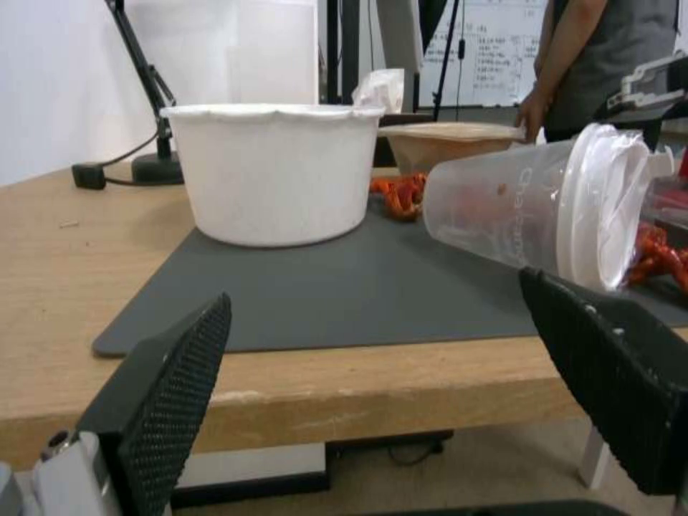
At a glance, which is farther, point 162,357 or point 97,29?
point 97,29

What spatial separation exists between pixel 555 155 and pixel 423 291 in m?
0.110

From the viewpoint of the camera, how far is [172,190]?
0.515m

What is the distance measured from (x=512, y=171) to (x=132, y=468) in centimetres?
25.7

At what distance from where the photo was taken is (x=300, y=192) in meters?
0.302

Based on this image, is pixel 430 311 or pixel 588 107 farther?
pixel 588 107

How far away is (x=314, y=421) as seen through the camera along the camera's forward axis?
17.3cm

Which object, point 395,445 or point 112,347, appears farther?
point 395,445

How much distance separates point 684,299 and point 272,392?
0.286 metres

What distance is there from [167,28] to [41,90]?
26.4 centimetres

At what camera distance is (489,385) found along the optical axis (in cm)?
17.8

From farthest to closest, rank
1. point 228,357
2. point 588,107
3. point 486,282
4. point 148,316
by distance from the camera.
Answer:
1. point 588,107
2. point 486,282
3. point 148,316
4. point 228,357

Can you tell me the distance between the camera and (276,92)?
685 mm

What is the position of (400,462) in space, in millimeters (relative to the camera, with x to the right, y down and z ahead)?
(187, 475, 1102)

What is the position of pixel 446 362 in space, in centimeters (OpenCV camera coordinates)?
(5.7, 4.1, 18.9)

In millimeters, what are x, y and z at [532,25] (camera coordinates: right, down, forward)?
(1251, -1166, 2256)

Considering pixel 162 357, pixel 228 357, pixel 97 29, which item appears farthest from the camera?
pixel 97 29

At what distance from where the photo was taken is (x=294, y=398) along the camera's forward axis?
16.9cm

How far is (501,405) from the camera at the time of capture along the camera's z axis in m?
0.182

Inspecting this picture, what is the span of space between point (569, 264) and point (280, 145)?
0.705ft

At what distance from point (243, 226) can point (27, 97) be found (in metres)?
0.680

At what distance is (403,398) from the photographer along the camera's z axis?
0.174 metres

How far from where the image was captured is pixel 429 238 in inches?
13.66
